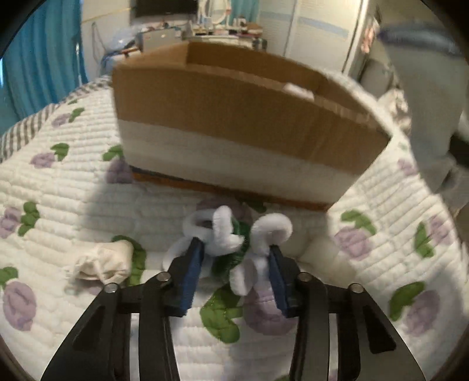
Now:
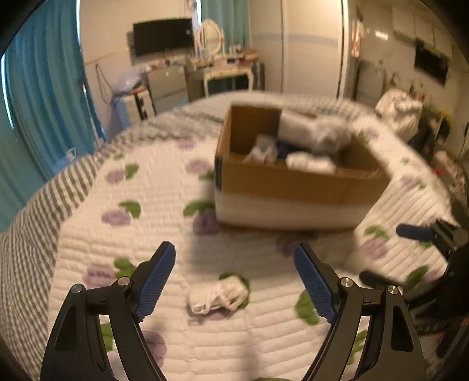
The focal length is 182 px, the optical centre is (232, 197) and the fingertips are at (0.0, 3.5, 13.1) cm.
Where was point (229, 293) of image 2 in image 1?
[105, 263]
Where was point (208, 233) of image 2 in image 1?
[119, 181]
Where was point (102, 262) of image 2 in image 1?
[15, 204]
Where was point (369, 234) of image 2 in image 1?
[347, 221]
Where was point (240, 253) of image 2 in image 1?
[144, 212]
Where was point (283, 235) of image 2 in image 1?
[214, 198]
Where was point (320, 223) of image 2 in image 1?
[273, 187]
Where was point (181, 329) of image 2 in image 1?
[56, 294]
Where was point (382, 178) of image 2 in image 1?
[378, 129]
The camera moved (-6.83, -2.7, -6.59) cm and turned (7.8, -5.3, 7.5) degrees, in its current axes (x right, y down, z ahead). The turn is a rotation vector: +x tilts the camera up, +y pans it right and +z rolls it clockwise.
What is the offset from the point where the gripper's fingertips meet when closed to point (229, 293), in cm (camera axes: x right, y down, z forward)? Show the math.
In image 1: (105, 263)
Lens distortion: too large to triangulate
Estimated depth ≈ 16.2 cm
Right of the camera ≈ -0.3 cm
Down from the camera ≈ 9.6 cm
Offset = (right, down, depth) - fingertips = (-0.3, 9.6, 16.2) - (0.0, 3.5, 13.1) = (-0.3, 6.1, 3.1) cm
Between the fingers? no
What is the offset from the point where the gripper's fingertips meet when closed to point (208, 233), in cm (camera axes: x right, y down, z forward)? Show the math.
In image 1: (119, 181)
Lens distortion: too large to triangulate
Estimated depth ≈ 23.4 cm
Right of the camera = (x - centre x) · depth / focal length = (208 - 232) · 23.4 / 182 = -3.1 cm
Down from the camera = (y - centre y) · depth / focal length = (233 - 197) · 23.4 / 182 = 4.6 cm
Offset = (right, down, depth) - fingertips = (-3.1, 4.6, 23.4) - (0.0, 3.5, 13.1) = (-3.1, 1.1, 10.3) cm
Between the fingers? no
